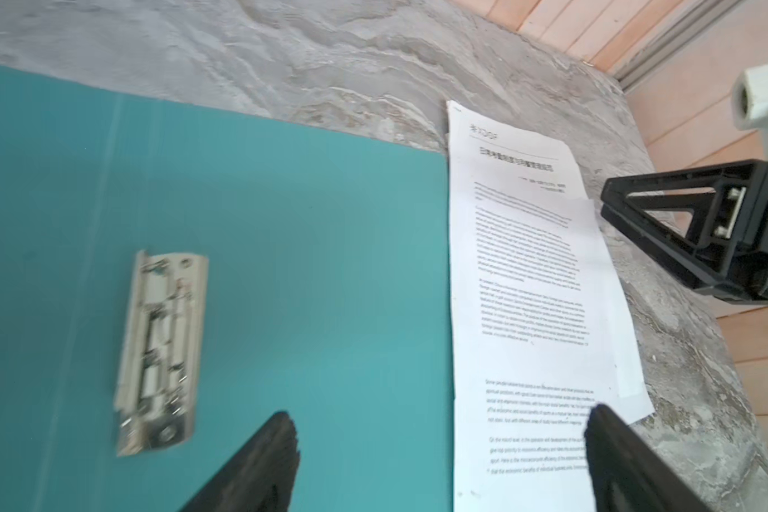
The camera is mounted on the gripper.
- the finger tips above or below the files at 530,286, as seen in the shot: Below.
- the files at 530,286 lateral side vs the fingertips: Right.
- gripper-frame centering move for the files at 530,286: 9.5 centimeters to the right and 14.3 centimeters down.
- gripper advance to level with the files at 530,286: 24.6 centimeters.
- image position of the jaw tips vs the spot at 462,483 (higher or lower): Higher.
